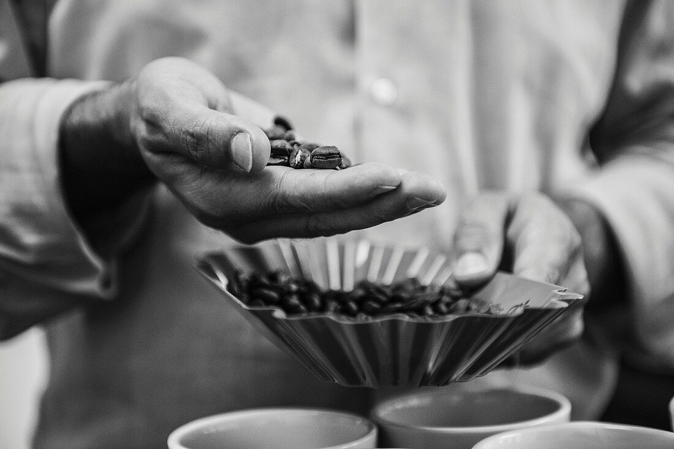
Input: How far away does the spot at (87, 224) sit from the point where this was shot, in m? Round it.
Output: 0.64 m
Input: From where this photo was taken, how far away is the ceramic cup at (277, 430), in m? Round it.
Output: 0.45 m
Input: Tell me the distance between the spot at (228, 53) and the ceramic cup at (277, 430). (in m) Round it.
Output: 0.29 m
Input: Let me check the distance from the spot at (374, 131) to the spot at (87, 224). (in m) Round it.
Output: 0.20 m
